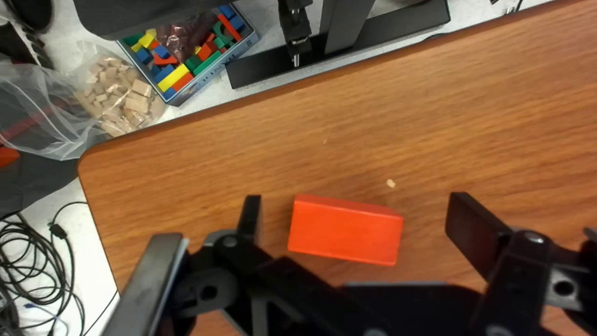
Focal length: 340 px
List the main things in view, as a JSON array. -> ["table", "orange-red block", "gripper", "box of coloured blocks", "clear bag of wooden blocks", "black cables"]
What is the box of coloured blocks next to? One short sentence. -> It is next to a clear plastic bag of small wooden blocks.
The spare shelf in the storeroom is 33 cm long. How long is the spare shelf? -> 33 cm long
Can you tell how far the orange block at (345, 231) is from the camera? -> ~7.3 inches
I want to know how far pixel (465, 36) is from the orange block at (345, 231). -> ~5.6 inches
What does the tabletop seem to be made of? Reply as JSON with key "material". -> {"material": "wood or wood-effect laminate"}
